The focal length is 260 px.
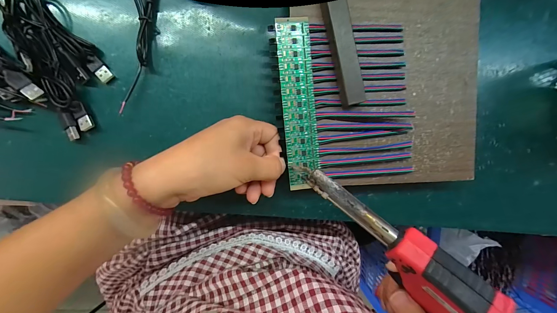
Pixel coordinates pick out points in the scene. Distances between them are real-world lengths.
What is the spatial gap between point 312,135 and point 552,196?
33.3 centimetres

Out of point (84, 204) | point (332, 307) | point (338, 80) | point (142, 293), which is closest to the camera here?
point (84, 204)

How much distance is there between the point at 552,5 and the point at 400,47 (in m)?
0.227

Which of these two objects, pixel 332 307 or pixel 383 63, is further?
pixel 383 63

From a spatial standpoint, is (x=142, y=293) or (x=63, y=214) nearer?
(x=63, y=214)

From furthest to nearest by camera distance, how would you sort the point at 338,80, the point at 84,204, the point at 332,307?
the point at 338,80 > the point at 332,307 > the point at 84,204

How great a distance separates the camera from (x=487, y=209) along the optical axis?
1.048 ft

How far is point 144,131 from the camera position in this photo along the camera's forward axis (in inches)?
10.34

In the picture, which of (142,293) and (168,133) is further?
(142,293)

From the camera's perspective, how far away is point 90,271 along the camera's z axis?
0.700 ft

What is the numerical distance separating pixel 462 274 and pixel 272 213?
17.4cm

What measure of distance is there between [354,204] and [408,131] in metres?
0.111

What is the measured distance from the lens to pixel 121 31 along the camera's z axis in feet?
0.840

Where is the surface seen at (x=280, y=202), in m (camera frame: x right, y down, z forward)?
(0.002, 0.051, 0.286)

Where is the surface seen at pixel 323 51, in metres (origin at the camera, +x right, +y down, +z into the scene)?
(0.044, -0.103, 0.250)

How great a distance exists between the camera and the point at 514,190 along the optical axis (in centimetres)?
32.5

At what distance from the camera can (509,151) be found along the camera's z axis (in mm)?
320

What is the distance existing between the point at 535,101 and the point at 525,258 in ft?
3.352

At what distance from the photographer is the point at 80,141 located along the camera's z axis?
254 millimetres

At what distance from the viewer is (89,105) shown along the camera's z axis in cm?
25.3

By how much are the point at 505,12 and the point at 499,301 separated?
1.049 feet

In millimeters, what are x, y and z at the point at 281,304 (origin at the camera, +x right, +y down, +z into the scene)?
(3, 138, 239)

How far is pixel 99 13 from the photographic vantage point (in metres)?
0.251
